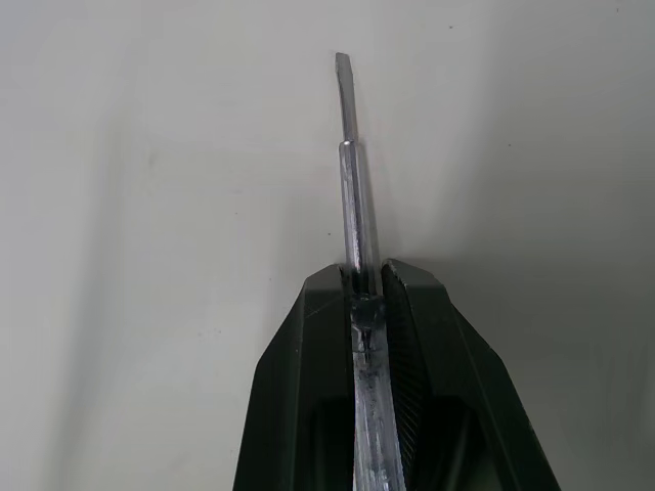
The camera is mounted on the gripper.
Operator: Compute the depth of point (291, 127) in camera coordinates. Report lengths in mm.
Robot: 100
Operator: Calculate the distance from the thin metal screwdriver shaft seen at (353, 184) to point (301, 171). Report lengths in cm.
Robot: 1.3
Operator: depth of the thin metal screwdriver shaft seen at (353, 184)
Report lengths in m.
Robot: 0.099
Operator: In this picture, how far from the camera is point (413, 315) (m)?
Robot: 0.070
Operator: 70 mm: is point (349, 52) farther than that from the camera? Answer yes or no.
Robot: yes
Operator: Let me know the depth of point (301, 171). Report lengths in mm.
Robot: 100
